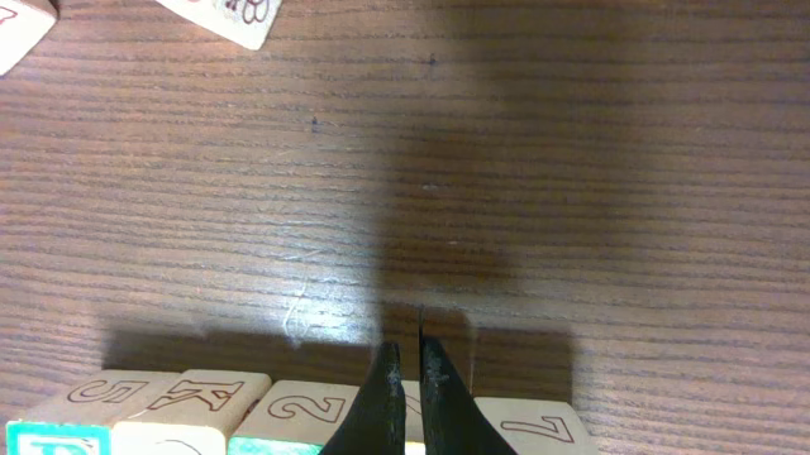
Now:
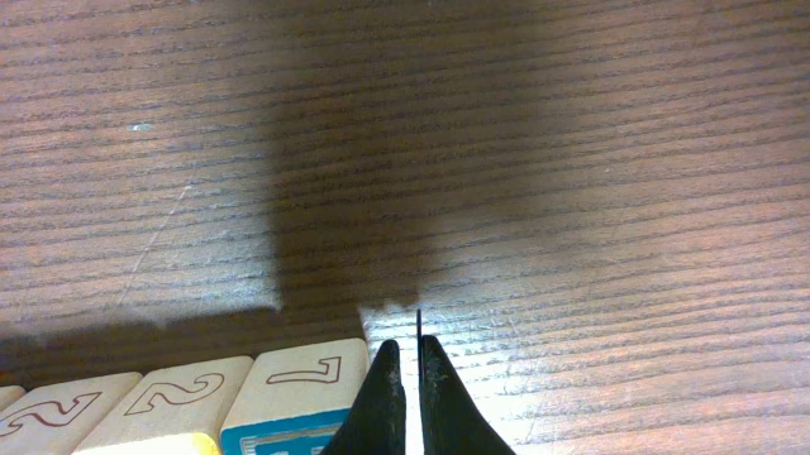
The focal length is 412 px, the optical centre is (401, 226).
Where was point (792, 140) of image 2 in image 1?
out of view
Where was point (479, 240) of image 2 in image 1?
[696, 340]
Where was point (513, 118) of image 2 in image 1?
[753, 237]
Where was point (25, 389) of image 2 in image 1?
[271, 380]
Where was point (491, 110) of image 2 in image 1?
[734, 227]
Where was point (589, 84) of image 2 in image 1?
out of view
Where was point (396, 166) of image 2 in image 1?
[635, 259]
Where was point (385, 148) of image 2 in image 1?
[629, 242]
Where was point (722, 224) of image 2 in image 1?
out of view
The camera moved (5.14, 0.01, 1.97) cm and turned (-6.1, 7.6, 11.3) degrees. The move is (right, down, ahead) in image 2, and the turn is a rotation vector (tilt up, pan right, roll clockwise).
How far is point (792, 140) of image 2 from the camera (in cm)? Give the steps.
Same point in image 1: out of view, so can't triangulate
Depth ~ 11.0 cm
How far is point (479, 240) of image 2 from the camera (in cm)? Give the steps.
Same point in image 1: (696, 340)
Lens distortion: small
Corrected for the turn = (696, 340) rotated by (6.1, -7.6, -11.3) degrees = (627, 238)
Shift in x = 627 - 479 = 148 px
Pixels from centre = 627 - 401 = 226 px
Depth = (focal length * move right - pixels from centre * move ahead) / shift = (412 * 5.14 - 226 * 1.97) / 148 = (2117.68 - 445.22) / 148 = 1672.46 / 148 = 11.3 cm
